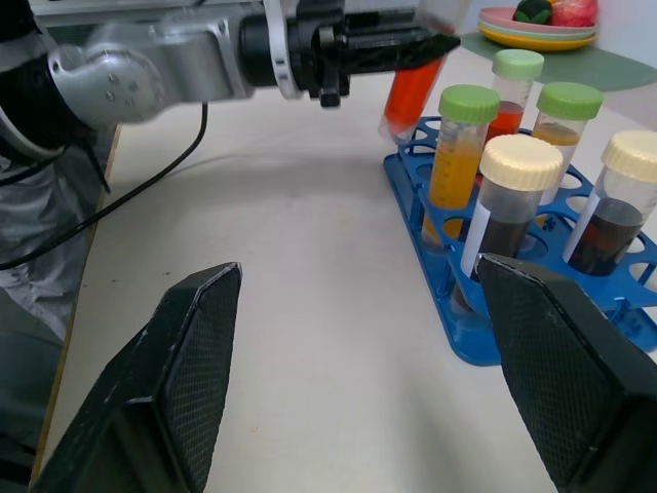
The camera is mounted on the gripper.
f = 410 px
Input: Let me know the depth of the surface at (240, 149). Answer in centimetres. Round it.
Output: 43 cm
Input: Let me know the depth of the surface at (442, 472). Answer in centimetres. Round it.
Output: 19 cm
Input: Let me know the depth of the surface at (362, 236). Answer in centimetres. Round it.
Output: 32 cm
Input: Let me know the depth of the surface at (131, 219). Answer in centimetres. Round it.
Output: 34 cm
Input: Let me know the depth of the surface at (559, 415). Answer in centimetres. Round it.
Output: 7 cm
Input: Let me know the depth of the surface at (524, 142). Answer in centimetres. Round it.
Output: 20 cm
